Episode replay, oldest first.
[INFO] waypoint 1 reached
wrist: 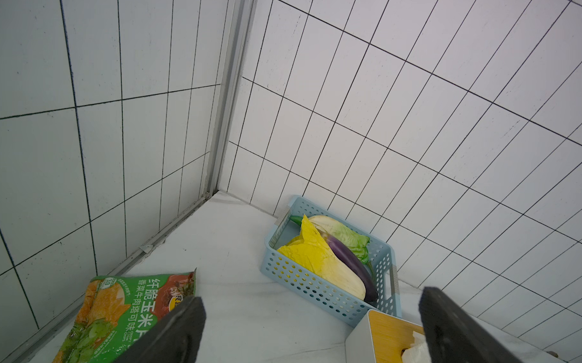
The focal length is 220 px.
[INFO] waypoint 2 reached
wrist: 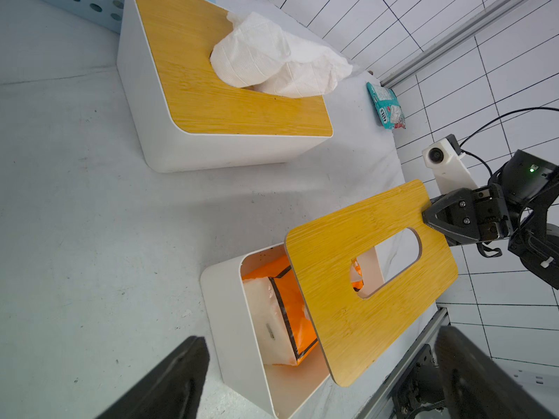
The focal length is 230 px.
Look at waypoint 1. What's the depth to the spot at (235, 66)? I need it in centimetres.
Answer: 47.7 cm
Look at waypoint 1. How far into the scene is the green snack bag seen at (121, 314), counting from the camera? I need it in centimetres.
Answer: 30.4 cm
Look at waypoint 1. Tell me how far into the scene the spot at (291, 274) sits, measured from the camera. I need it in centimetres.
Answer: 42.8 cm
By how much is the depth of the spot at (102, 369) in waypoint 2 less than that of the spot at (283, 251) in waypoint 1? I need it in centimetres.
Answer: 21.5 cm
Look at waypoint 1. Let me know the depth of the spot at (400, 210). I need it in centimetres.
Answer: 54.3 cm
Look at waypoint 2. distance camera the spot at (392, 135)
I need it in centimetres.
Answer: 71.9 cm
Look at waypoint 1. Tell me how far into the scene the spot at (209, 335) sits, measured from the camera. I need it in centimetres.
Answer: 34.9 cm
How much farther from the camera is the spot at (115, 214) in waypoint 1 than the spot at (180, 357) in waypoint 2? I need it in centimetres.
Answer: 27.9 cm
